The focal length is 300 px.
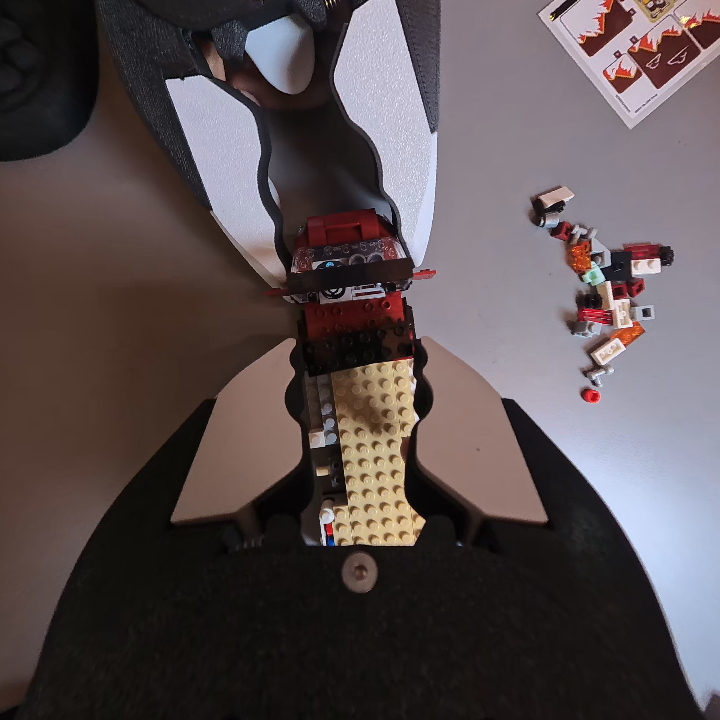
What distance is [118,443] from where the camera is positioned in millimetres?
177

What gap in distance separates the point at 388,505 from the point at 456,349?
0.306ft

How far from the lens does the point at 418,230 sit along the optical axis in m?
0.136

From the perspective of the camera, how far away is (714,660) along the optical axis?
0.589ft

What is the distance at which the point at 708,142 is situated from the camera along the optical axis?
17.3cm

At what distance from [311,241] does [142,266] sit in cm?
11.0

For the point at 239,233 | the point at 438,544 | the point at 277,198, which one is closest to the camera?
the point at 438,544

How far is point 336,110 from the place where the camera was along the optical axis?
0.173 metres

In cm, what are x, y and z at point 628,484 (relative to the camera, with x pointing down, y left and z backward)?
(7.3, -15.8, -17.8)

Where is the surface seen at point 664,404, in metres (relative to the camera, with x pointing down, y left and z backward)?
(0.026, -0.178, -0.177)

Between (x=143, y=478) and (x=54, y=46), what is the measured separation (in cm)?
23.5

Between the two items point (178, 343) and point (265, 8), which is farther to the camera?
point (178, 343)

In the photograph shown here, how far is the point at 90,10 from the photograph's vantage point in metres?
0.168

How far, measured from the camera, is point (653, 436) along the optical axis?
17.7 centimetres

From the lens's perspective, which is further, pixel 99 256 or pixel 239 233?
pixel 99 256

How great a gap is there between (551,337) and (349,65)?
0.162 m

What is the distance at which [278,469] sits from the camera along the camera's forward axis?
2.78 inches

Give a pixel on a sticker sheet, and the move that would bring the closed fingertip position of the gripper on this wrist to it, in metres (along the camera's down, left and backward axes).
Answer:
(639,50), offset (-0.168, -0.159, -0.028)
